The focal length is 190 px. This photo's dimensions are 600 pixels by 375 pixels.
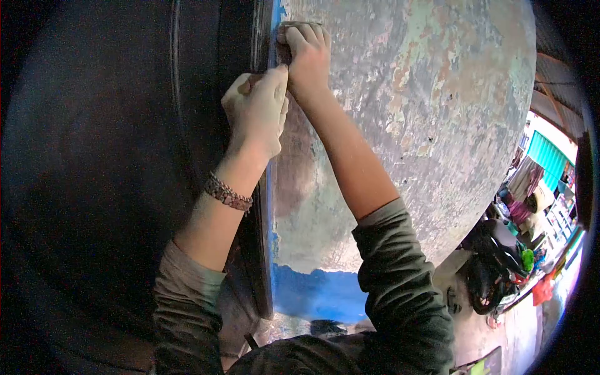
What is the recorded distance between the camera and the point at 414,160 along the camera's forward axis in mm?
334

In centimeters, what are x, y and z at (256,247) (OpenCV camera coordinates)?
(-11.1, 18.9, 51.6)

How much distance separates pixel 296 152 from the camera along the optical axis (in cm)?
39.4

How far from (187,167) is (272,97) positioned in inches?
4.87

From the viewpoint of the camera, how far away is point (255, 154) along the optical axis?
7.25 inches

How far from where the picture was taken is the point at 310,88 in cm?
23.3

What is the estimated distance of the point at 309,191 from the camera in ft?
1.450

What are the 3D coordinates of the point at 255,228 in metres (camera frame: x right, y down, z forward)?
(-0.100, 0.118, 0.469)

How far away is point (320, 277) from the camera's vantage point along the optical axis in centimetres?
67.0

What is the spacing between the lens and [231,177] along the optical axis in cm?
17.6

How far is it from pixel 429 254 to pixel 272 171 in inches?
21.29

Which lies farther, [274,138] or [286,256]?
[286,256]

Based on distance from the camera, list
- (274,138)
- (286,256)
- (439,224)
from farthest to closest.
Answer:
(286,256) → (439,224) → (274,138)

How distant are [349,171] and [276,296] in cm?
97.0

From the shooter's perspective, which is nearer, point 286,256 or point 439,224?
point 439,224

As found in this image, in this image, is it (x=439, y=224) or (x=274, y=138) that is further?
(x=439, y=224)

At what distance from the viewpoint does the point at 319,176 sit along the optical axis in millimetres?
415

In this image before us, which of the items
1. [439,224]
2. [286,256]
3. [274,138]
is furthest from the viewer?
[286,256]

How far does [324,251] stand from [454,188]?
0.413 m

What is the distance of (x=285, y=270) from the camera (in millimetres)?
698

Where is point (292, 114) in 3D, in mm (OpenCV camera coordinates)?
(-6, -125, 348)

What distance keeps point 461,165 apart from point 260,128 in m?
0.411

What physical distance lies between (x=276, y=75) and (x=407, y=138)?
266 mm
